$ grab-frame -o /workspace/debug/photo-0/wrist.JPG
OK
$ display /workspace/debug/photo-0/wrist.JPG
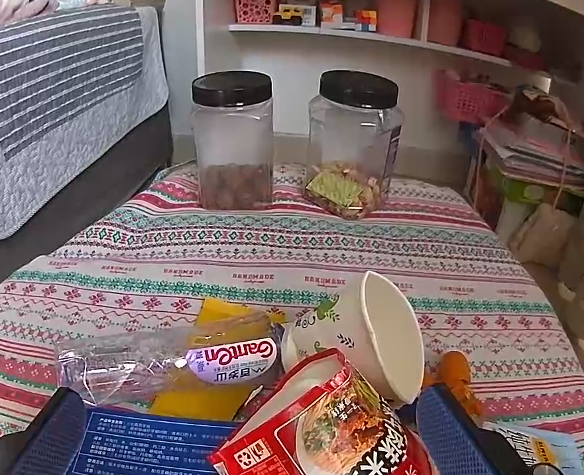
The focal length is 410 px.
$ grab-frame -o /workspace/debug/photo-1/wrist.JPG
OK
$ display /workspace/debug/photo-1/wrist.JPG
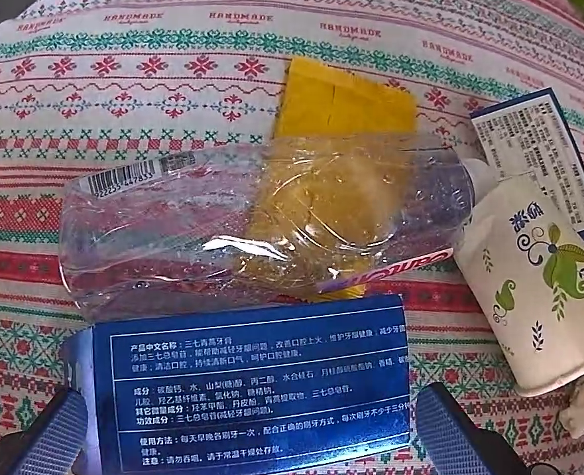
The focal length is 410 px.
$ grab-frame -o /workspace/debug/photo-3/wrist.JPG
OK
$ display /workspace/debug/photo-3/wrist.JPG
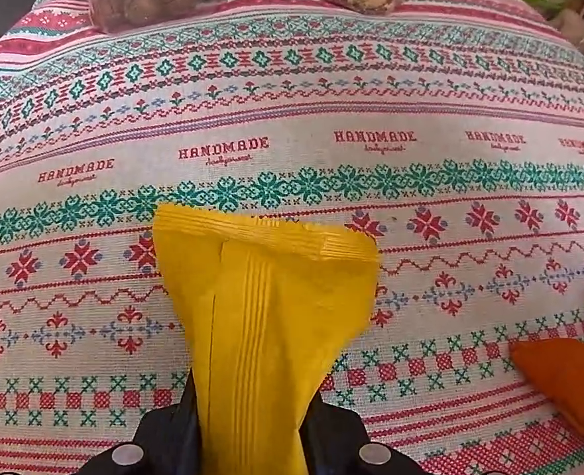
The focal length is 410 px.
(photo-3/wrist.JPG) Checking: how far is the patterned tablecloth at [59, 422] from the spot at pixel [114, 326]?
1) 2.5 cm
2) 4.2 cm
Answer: 2
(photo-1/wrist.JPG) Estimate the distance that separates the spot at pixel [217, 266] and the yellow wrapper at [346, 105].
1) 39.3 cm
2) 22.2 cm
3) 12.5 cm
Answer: 3
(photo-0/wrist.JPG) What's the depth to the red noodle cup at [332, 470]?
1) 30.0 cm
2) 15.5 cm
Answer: 2
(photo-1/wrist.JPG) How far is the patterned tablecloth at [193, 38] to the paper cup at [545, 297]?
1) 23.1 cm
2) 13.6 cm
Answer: 1
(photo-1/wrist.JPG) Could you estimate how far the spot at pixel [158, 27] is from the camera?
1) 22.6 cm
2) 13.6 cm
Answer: 1
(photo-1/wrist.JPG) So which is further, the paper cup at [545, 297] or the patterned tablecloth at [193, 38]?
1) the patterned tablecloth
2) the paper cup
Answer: 1
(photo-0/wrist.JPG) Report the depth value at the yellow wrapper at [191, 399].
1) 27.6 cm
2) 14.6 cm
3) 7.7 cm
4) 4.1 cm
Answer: 1
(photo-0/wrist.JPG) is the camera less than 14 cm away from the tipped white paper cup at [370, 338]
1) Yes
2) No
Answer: 2
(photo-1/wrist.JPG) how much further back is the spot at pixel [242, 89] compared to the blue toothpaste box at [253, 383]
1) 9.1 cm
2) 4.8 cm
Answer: 1
